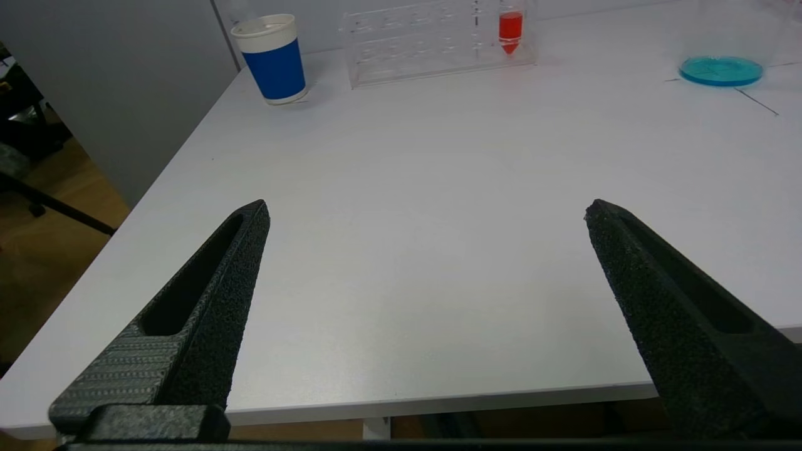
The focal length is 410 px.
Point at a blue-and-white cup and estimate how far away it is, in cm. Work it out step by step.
Position in the image: (265, 35)
Endpoints: (248, 64), (300, 55)
Apparent span = √((300 − 248)² + (64 − 55)²) = 53 px
Real span ≈ 6.4 cm
Distance = focal length × real span ÷ apparent span = 410 × 6.4 ÷ 53 = 49.5 cm
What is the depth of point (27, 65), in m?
0.759
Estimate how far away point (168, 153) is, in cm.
89.0
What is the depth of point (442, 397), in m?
0.213
